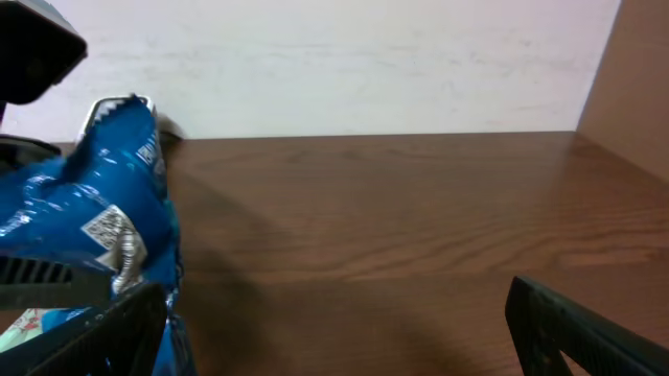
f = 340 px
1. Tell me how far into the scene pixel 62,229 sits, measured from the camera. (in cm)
12.5 cm or so.
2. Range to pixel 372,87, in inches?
The depth is 23.1 in.
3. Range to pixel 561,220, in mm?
Somewhere near 410 mm.
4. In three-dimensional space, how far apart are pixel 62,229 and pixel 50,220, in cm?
Looks like 0.5 cm.
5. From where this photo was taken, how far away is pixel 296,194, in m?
Somewhere near 0.453 m.
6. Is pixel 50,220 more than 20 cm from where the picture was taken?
no
